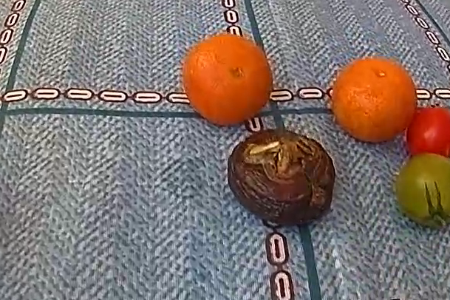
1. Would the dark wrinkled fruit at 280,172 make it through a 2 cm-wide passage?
No
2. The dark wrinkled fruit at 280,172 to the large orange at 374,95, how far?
5.8 cm
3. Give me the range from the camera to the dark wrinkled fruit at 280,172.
15.7 cm
